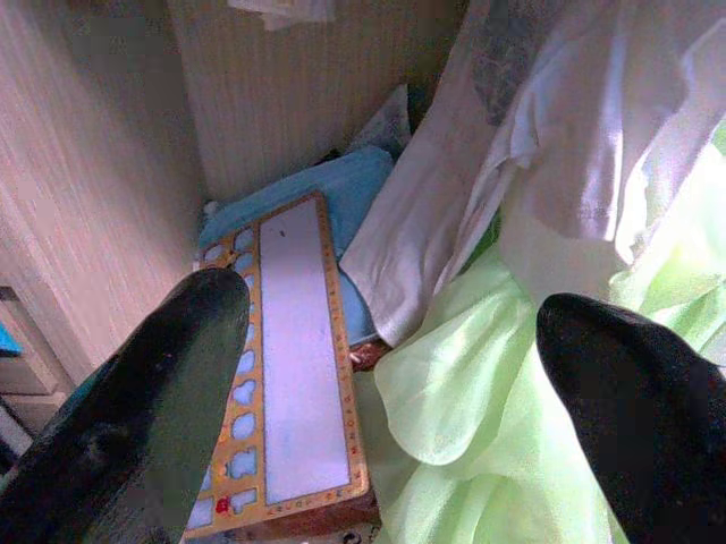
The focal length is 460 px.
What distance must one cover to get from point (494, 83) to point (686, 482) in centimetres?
41.5

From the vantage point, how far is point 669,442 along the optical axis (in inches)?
2.49

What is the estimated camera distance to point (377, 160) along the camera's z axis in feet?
1.897

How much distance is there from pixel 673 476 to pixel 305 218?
521 mm

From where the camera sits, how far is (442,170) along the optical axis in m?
0.456

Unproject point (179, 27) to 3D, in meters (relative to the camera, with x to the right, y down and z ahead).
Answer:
(-0.229, -0.302, 0.558)

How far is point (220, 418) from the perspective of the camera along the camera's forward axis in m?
0.089

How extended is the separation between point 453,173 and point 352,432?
258 millimetres

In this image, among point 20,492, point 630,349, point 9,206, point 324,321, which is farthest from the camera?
point 324,321

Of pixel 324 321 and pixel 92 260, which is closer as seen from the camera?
pixel 92 260

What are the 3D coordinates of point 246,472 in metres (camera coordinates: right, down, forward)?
(-0.110, 0.182, 0.420)

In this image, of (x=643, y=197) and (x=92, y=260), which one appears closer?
(x=643, y=197)

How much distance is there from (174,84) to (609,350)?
557 mm

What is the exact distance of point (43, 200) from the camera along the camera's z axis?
32.8 cm

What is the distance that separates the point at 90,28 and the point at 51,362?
11.09 inches

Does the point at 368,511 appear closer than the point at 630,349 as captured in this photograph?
No

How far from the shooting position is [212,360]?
0.264ft

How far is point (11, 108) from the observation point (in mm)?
300

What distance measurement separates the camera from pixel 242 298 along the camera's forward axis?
99 mm

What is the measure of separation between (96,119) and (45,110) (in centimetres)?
5.8

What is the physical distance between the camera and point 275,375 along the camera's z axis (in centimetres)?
46.3

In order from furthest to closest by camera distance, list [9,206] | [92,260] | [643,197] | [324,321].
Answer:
[324,321] → [92,260] → [9,206] → [643,197]

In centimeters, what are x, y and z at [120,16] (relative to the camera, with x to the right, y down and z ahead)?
(-22.1, -23.2, 41.0)
